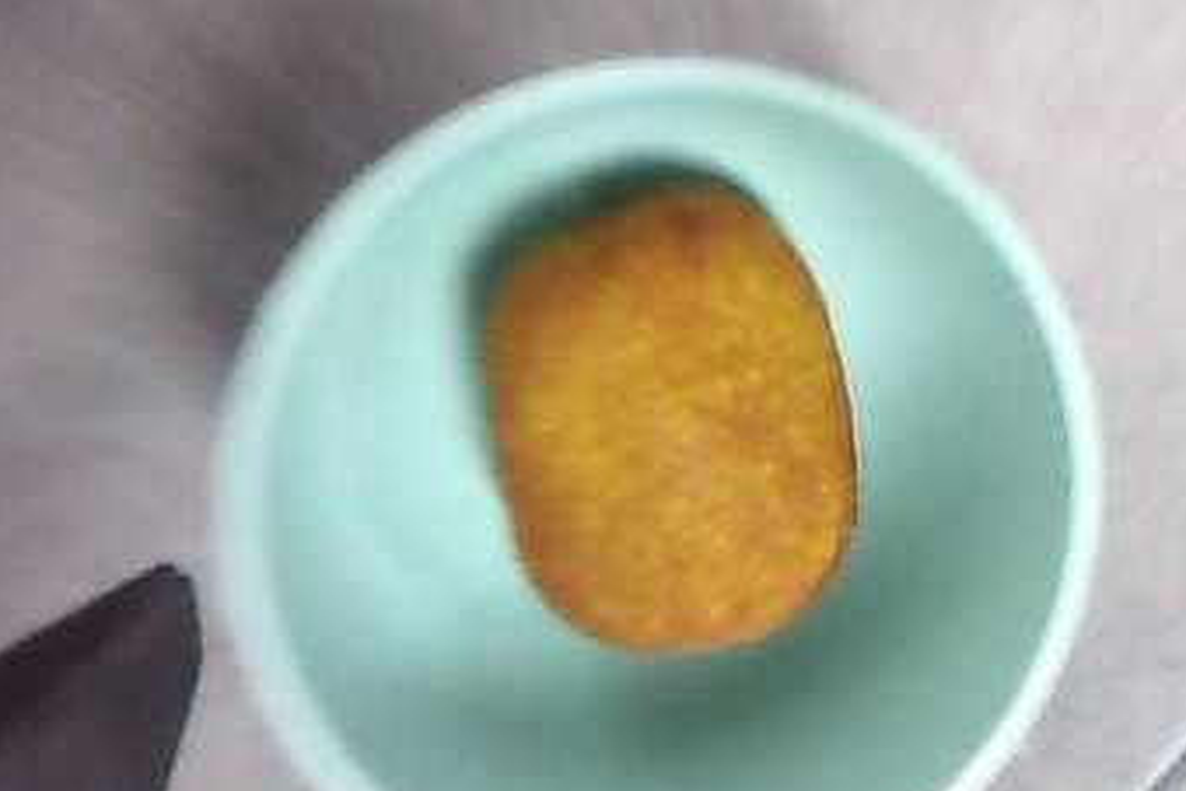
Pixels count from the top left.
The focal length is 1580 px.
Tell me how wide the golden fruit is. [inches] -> roughly 2.1 inches
